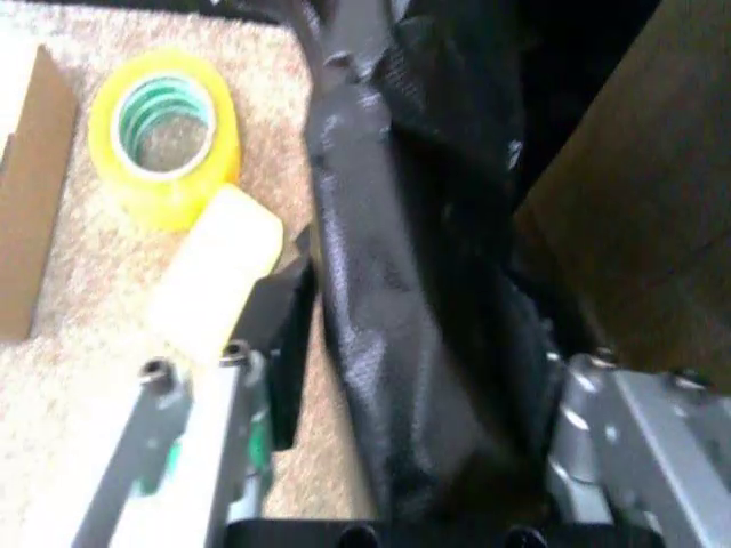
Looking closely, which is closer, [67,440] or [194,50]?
[67,440]

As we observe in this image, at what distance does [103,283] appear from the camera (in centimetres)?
32.5

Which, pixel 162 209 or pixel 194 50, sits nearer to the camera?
pixel 162 209

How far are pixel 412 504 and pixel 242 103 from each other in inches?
14.79

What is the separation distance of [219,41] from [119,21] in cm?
10.4

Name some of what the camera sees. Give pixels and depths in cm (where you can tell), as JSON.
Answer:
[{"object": "bag", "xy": [400, 284]}, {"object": "pale block", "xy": [217, 275], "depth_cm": 32.2}]

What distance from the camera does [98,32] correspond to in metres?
0.382

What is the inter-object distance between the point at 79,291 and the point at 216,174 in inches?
5.56

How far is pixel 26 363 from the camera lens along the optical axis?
11.83 inches

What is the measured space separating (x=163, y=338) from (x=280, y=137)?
0.605ft

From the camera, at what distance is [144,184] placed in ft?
1.022

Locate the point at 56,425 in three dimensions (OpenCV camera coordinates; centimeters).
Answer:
(-24.6, 8.9, 29.4)

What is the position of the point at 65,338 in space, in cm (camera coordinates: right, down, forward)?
(-25.1, 3.9, 30.9)

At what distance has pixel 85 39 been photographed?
37.8cm

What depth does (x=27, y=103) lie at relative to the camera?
0.982ft

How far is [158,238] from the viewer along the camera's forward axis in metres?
0.343

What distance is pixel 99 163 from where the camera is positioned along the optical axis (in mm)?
309
